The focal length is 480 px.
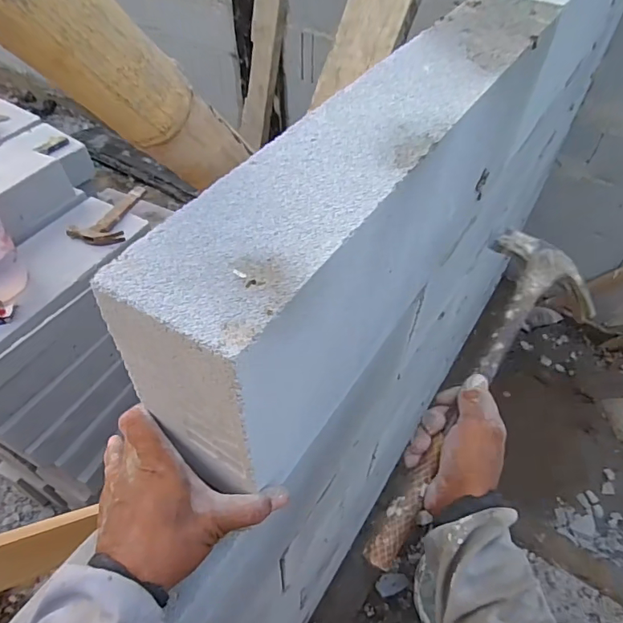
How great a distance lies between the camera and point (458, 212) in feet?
1.805

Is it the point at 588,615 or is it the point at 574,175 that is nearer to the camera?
the point at 588,615

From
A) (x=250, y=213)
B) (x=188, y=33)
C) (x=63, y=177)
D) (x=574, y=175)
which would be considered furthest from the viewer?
(x=188, y=33)

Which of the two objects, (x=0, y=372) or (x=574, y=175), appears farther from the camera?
(x=574, y=175)

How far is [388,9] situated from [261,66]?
1.197 metres

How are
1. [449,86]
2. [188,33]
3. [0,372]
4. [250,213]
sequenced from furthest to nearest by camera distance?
1. [188,33]
2. [0,372]
3. [449,86]
4. [250,213]

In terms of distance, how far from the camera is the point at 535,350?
2.064 meters

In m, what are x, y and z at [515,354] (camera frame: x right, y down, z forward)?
(0.883, 0.193, 2.047)

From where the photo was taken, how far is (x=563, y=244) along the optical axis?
198.7cm

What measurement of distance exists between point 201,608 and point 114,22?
1.275 ft

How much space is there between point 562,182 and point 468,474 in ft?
6.055

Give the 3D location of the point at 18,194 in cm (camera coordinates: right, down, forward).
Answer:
(-69.8, -27.1, 118.8)

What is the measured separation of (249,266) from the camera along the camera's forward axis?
0.266 metres

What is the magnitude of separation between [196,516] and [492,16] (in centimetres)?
57.7

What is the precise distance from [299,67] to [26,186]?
4.781ft

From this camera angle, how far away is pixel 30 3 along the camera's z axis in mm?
243

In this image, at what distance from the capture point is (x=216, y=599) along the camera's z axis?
0.368 metres

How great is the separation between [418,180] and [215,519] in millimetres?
279

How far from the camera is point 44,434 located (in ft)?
3.891

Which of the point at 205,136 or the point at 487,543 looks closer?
the point at 487,543

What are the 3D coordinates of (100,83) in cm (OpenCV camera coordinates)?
(-12.1, -13.0, 29.5)

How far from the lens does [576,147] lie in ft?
5.919

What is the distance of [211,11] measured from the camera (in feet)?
7.746
